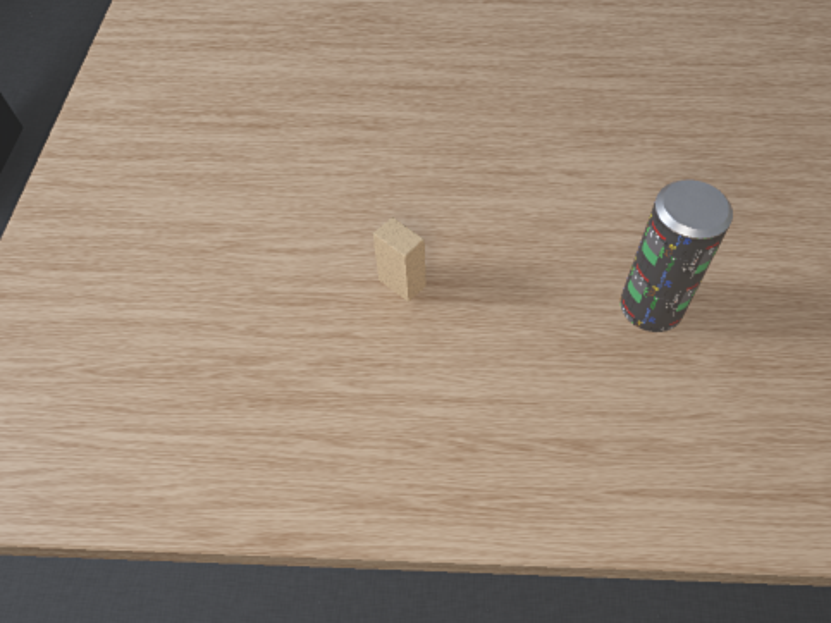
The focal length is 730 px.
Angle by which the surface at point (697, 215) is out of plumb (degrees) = 90 deg
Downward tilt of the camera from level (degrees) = 58 deg
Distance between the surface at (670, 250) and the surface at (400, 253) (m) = 0.201 m
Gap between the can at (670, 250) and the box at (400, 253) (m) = 0.165 m
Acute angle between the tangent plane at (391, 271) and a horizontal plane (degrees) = 90 deg
